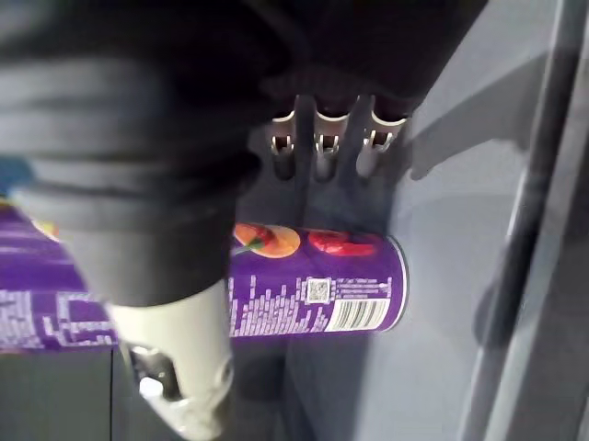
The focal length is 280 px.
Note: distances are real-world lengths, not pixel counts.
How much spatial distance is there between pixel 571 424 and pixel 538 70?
0.139 metres

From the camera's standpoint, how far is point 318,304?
0.464 feet

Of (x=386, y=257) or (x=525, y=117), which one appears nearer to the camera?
(x=525, y=117)

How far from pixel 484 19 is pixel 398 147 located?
0.067 metres

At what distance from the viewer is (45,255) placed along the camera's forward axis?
4.25 inches

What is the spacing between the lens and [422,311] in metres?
0.144

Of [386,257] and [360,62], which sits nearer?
[360,62]

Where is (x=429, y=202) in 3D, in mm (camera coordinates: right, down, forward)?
(73, -15, 142)

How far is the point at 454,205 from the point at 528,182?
3.2 centimetres

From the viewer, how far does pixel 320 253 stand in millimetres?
149

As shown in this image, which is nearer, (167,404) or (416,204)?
(167,404)

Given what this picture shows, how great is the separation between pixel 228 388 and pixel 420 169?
0.137 m

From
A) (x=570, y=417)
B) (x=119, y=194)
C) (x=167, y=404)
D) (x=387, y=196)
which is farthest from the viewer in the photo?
(x=387, y=196)

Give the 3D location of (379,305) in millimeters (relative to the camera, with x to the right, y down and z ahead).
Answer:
(50, 41, 152)

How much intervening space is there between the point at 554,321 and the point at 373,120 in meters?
0.100

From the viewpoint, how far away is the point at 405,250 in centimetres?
15.8

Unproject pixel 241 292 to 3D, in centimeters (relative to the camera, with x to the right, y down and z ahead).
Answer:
(-2.1, 2.9, 13.0)

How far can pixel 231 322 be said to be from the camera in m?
0.132

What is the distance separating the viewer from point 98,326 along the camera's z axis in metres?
0.113

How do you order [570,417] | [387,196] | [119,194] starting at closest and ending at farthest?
1. [119,194]
2. [570,417]
3. [387,196]

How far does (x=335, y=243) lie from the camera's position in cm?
15.7

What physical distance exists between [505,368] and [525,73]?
11.0 cm

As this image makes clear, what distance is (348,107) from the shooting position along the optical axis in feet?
0.399
